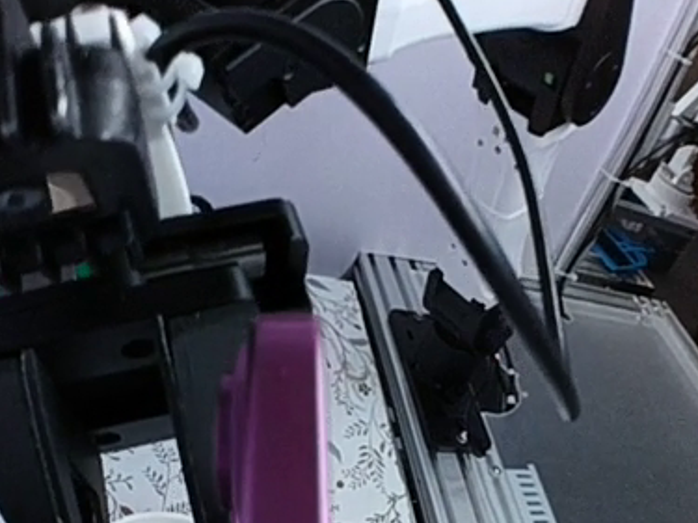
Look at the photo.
Estimate how far the surface at (x=280, y=187) lies from the surface at (x=458, y=417) in the physical scene. Measure in cm. Answer in a sentence.
The vector from the surface at (x=458, y=417) to the surface at (x=280, y=187) has a length of 33.5 cm.

Guess how far the surface at (x=458, y=417) is from the lens. Measure in cm. Answer in a sentence.
From where the picture was taken, the surface at (x=458, y=417) is about 61.2 cm away.

Which is farther out, the surface at (x=564, y=254) or the surface at (x=280, y=187)? Answer in a sentence.
Measured from the camera, the farther of the surface at (x=564, y=254) and the surface at (x=280, y=187) is the surface at (x=564, y=254).

Can you tell how far the surface at (x=503, y=417) is from the camera, in cm? Answer in a sentence.
Seen from the camera, the surface at (x=503, y=417) lies at a depth of 64.6 cm.

Can you tell how far the surface at (x=507, y=214) is from the camera, in cm? Answer in a sentence.
From where the picture was taken, the surface at (x=507, y=214) is about 47.0 cm away.

Can you tell how far the surface at (x=458, y=397) is from the camera, in cm? Tell me briefly.
The camera depth at the surface at (x=458, y=397) is 62.5 cm.

Say the depth of the surface at (x=330, y=93). Measure in cm. Answer in a sentence.
From the lens, the surface at (x=330, y=93) is about 68.6 cm away.

